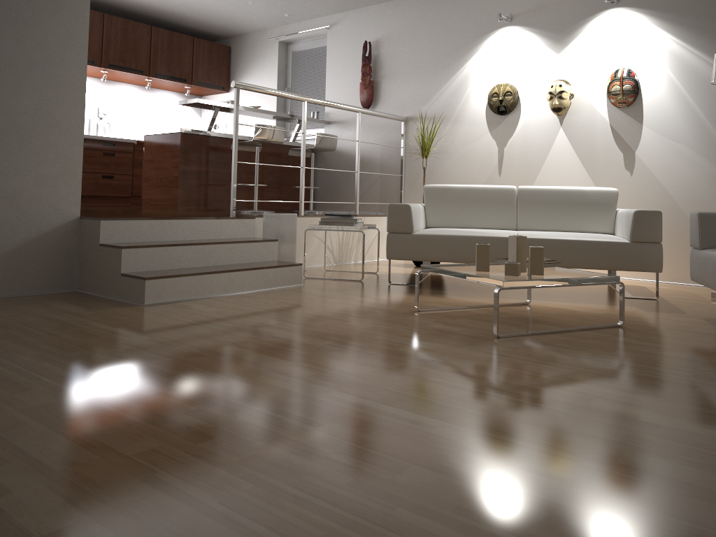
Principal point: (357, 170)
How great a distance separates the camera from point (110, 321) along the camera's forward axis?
2860mm

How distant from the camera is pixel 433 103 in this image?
20.8 ft

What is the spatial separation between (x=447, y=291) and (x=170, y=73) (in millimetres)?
5113

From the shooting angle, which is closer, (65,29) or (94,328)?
(94,328)

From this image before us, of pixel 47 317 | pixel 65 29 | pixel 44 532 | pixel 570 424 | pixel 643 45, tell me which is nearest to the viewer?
pixel 44 532

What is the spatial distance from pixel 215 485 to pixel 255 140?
4726mm

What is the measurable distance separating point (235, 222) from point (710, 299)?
325 centimetres

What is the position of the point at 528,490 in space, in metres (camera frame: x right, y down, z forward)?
(0.35, 0.66, 1.27)

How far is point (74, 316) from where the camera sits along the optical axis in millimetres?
2954

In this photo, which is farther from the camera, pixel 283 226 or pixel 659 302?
pixel 283 226

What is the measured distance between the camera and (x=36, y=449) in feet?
4.63

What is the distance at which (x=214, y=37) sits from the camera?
8475 mm

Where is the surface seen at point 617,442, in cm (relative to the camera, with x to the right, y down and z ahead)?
(65, 68, 154)

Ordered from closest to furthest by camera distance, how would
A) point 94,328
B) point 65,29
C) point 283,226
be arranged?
point 94,328 < point 65,29 < point 283,226

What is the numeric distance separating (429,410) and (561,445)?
377mm

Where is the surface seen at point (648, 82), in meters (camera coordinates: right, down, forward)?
(2.38, -0.72, 5.03)

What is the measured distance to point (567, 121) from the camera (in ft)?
17.8

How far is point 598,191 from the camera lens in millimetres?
4576

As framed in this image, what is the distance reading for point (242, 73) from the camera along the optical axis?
326 inches

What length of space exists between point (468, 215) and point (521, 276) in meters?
1.83

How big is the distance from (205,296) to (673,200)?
367 cm

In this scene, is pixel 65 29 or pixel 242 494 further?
pixel 65 29

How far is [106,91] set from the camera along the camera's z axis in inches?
304
